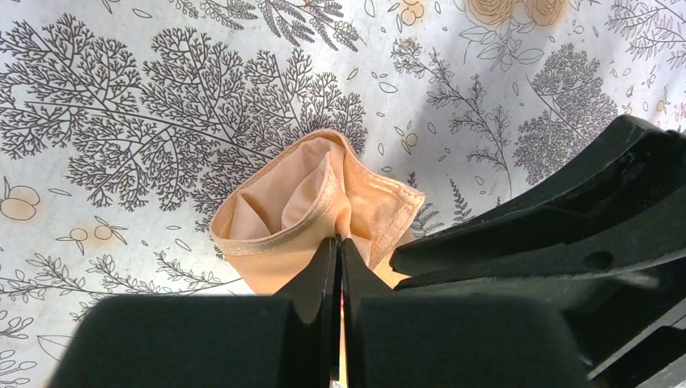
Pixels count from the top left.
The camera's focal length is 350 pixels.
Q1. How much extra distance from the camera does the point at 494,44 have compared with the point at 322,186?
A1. 5.5 cm.

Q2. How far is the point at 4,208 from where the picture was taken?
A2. 13.7 cm.

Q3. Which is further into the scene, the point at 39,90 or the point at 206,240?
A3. The point at 206,240.

